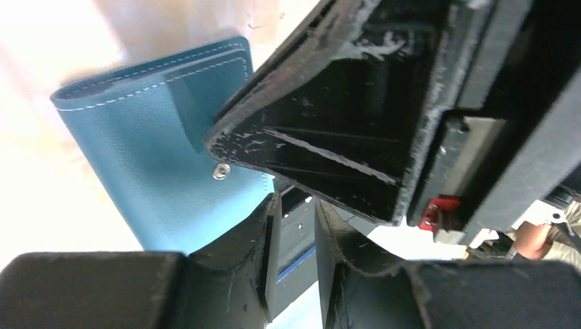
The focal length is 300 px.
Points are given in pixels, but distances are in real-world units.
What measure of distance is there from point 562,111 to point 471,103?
1.3 centimetres

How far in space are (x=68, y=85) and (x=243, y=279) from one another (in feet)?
0.30

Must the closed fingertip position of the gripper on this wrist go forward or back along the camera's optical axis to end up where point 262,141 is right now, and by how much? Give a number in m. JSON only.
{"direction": "back", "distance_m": 0.044}

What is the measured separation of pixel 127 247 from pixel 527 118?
0.547 feet

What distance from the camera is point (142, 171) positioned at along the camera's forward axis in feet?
0.38

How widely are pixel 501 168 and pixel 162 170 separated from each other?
11.5 centimetres

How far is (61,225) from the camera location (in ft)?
0.40

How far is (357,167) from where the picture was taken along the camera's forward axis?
89 millimetres

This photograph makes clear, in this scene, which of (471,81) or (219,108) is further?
(219,108)

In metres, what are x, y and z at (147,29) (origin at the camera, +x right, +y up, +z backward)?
(-0.055, 0.051, -0.109)

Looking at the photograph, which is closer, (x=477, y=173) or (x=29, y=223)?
(x=477, y=173)

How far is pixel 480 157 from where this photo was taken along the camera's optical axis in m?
0.07

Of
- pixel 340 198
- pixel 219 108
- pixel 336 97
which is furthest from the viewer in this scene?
pixel 219 108

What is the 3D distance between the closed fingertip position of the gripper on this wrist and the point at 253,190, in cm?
2.8

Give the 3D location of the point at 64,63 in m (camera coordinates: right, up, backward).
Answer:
(-0.078, 0.034, -0.099)

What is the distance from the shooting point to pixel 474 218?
0.07 m

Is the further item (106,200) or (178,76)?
(106,200)

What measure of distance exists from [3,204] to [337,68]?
12.7cm

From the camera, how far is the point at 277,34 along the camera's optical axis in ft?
0.48

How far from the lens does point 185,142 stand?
123mm

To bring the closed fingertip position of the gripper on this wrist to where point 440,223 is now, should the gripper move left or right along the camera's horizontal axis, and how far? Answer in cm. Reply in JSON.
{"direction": "right", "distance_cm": 4.1}

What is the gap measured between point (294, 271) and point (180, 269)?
23.7cm

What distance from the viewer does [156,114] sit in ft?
0.36

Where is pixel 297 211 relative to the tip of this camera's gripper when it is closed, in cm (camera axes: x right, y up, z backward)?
(0.2, -1.7, -7.9)

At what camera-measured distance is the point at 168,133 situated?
11.6 cm

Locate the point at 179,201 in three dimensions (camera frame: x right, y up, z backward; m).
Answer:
(-0.053, -0.017, -0.135)

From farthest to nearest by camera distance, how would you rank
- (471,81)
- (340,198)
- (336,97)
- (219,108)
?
1. (219,108)
2. (340,198)
3. (336,97)
4. (471,81)
